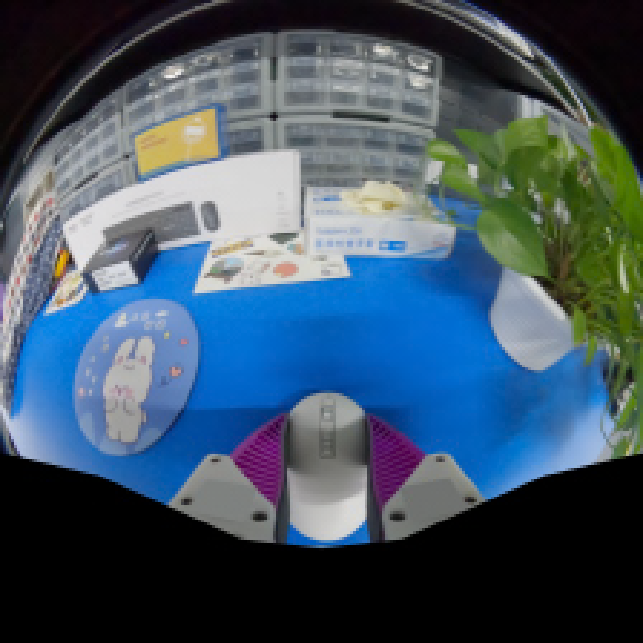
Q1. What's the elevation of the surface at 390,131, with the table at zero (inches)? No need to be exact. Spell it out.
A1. seven inches

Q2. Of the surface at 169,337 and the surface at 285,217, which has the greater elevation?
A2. the surface at 285,217

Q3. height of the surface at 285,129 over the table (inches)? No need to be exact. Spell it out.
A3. seven inches

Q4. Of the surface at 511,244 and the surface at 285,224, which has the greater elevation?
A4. the surface at 511,244

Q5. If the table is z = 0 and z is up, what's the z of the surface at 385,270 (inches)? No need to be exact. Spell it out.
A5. zero inches

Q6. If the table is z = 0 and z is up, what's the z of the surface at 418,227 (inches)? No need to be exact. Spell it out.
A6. two inches

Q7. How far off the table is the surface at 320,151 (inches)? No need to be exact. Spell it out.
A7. five inches

